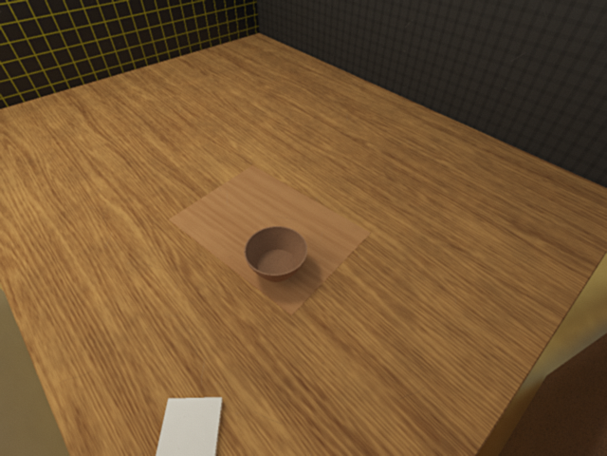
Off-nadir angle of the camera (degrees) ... 43
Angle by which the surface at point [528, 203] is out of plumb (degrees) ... 90
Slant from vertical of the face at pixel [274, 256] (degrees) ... 90
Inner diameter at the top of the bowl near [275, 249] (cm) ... 9
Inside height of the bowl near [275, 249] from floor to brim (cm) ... 4
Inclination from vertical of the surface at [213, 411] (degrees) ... 90
